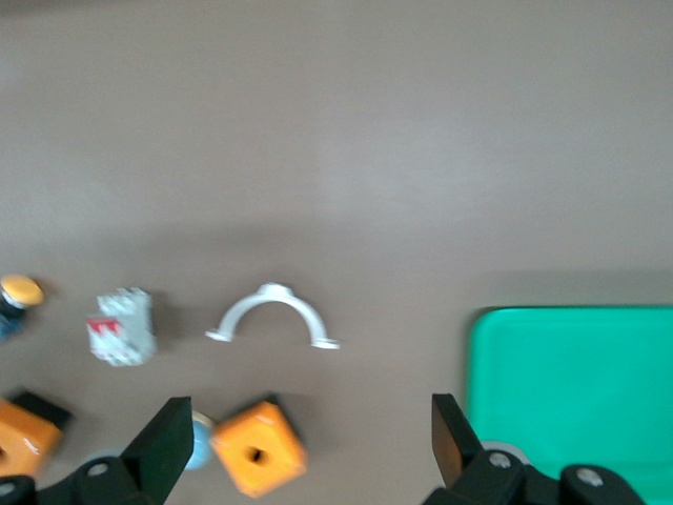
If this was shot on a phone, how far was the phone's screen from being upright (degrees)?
83
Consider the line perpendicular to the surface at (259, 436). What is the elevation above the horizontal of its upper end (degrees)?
83
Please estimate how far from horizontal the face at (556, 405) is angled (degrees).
0
